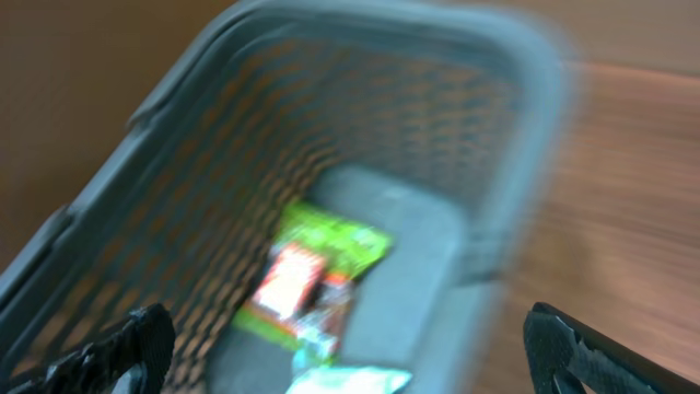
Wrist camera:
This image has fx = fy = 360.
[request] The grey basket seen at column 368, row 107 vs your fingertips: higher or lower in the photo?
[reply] higher
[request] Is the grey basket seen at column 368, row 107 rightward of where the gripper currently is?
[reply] yes
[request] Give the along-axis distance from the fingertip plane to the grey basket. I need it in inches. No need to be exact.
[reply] approx. 12 inches
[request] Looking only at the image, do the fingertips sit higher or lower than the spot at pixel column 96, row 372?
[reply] higher
